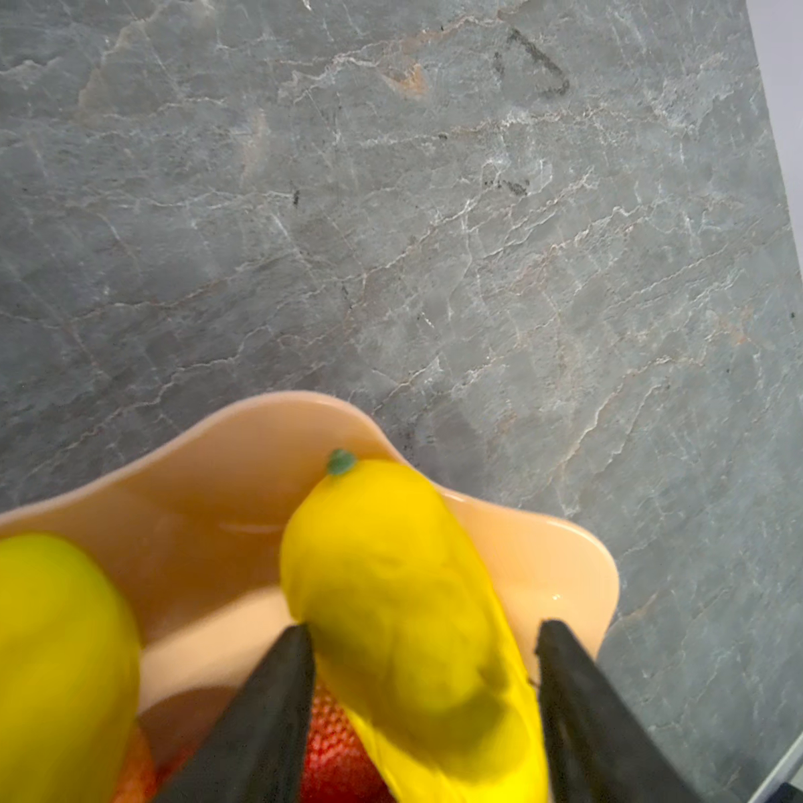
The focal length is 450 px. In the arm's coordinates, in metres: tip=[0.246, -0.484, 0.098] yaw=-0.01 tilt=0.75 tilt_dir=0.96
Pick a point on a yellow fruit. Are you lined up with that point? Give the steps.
Yellow fruit: pixel (411, 626)
Going straight down, the gripper lands at: (410, 656)
Gap right in the picture ≈ -0.002 m
Gap up in the picture ≈ 0.008 m
Picture right, in the arm's axes = (cos(yaw), sin(yaw)) = (cos(-0.01), sin(-0.01)) = (1.000, -0.010)
Picture up, in the arm's axes = (-sin(yaw), cos(yaw)) = (0.010, 1.000)
Move = gap right × picture right + gap up × picture up = -0.002 × (1.000, -0.010) + 0.008 × (0.010, 1.000) = (-0.002, 0.008) m
Goal = tip + move = (0.246, -0.484) + (-0.002, 0.008) = (0.244, -0.476) m
Distance to move = √((-0.002)² + 0.008²) = 0.008 m
Lined up (within 0.02 m)? 0.008 < 0.02, so yes
